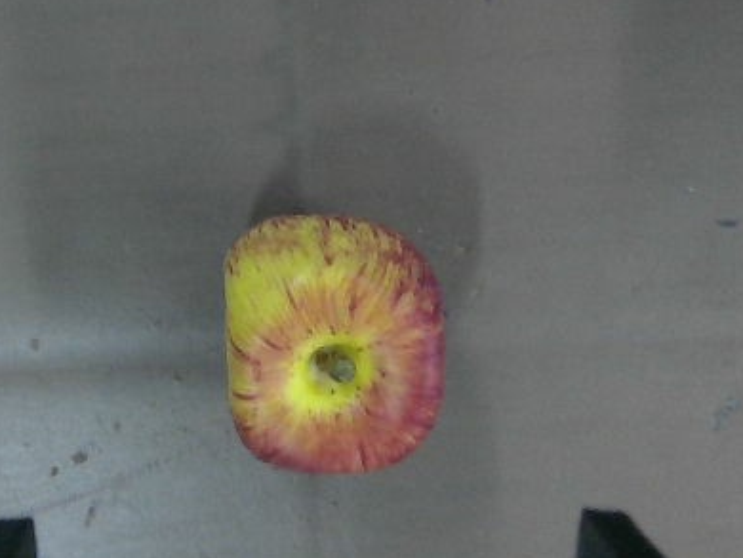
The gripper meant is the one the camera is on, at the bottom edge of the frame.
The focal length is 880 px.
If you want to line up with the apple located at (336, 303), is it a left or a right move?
Confirmed: right.
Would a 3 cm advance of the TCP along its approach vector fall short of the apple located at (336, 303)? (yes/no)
Yes
